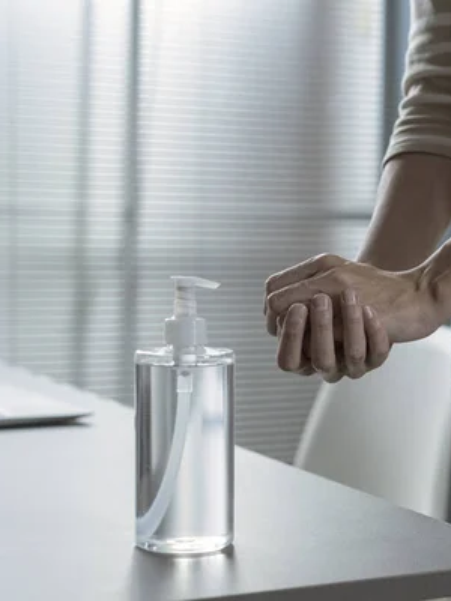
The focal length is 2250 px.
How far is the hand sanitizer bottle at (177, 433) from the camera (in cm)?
165.6
